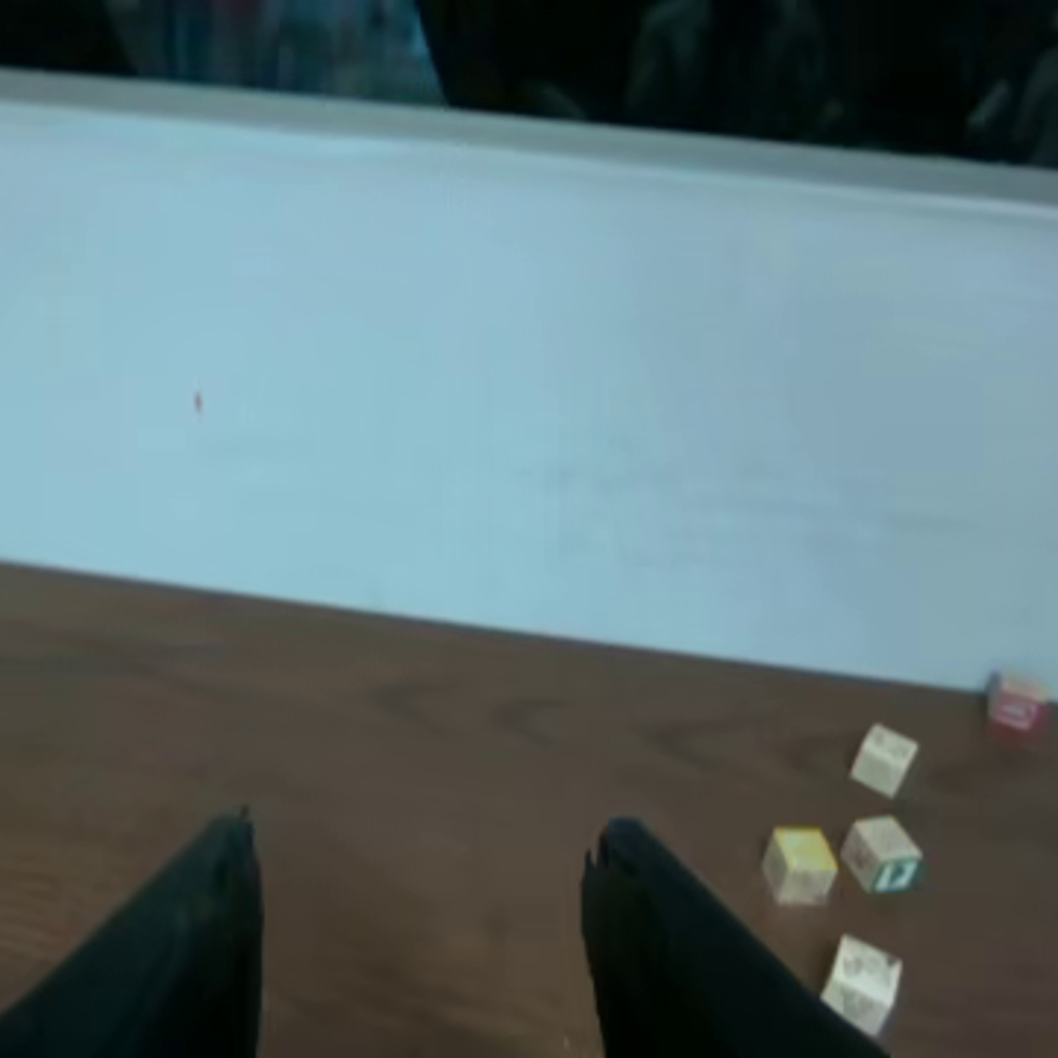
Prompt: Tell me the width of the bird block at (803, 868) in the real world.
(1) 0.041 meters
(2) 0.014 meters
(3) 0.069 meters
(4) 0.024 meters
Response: 1

